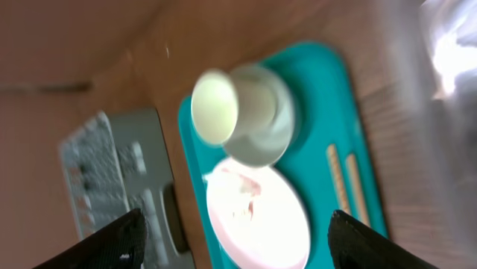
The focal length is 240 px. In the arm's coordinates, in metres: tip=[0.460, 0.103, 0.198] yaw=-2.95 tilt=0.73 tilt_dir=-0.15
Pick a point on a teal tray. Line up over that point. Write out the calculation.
Teal tray: at (308, 66)
Spot straight below the gripper: (364, 138)
Offset right in the picture ≈ -0.066 m
Offset up in the picture ≈ 0.074 m
Picture right, in the arm's axes = (cos(yaw), sin(yaw)) = (cos(-2.95), sin(-2.95)) = (-0.982, -0.190)
Picture up, in the arm's axes = (-sin(yaw), cos(yaw)) = (0.190, -0.982)
Move = offset right × picture right + offset up × picture up = -0.066 × (-0.982, -0.190) + 0.074 × (0.190, -0.982) = (0.079, -0.060) m
Target = tip + move = (0.460, 0.103) + (0.079, -0.060) = (0.539, 0.043) m
Length of the move = √(0.079² + (-0.060)²) = 0.099 m
Lined up already (within 0.02 m)? 0.099 ≥ 0.02, so no
